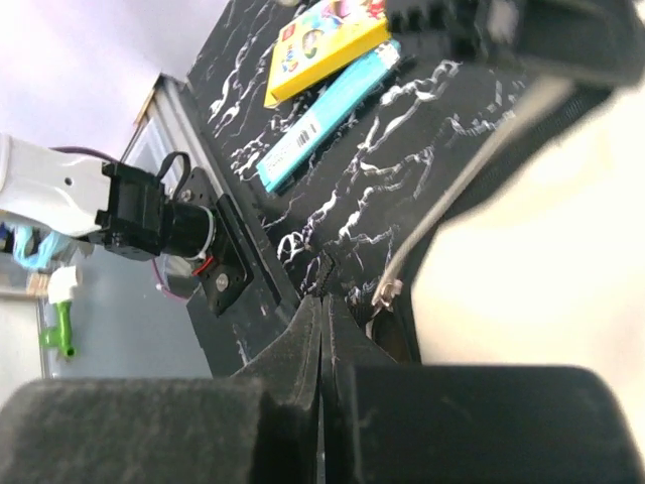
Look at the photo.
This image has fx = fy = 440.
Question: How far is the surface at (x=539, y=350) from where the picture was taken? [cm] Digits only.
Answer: 26.1

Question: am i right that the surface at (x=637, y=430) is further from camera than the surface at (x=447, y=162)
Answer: no

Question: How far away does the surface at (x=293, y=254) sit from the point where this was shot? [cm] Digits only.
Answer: 42.3

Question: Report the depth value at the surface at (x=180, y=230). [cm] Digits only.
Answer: 47.3

